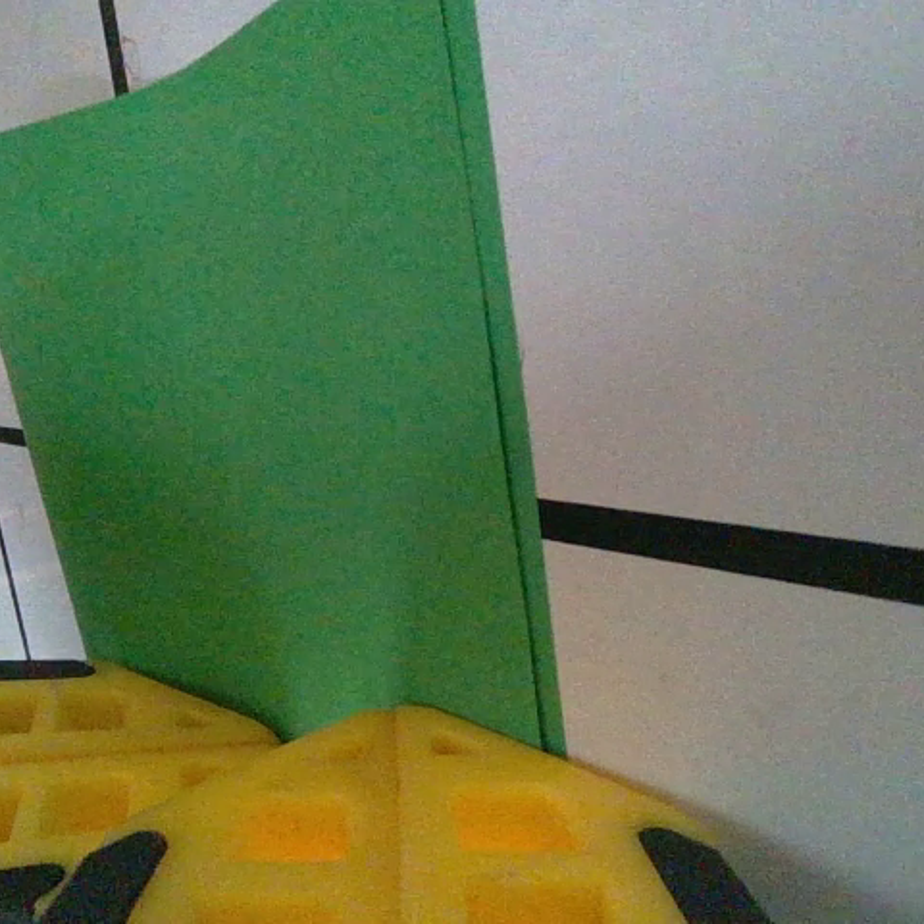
Robot, how far are your fingertips from the green sheet at pixel x=241, y=258?
a. 0.02 m b. 0.03 m c. 0.06 m d. 0.01 m
Answer:
c
